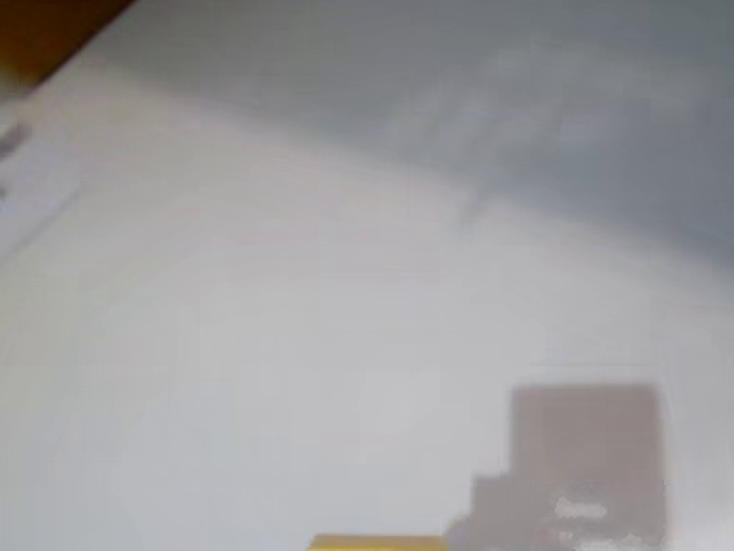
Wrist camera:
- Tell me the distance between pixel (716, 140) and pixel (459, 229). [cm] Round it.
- They're about 9 centimetres apart.
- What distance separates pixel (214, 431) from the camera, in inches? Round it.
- 9 inches or so.
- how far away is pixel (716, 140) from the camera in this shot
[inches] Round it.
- The camera is 9 inches from pixel (716, 140).
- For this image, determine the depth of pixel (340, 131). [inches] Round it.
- 11 inches.
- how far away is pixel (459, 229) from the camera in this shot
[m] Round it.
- It's 0.24 metres away.
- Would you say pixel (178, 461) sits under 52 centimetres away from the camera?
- Yes
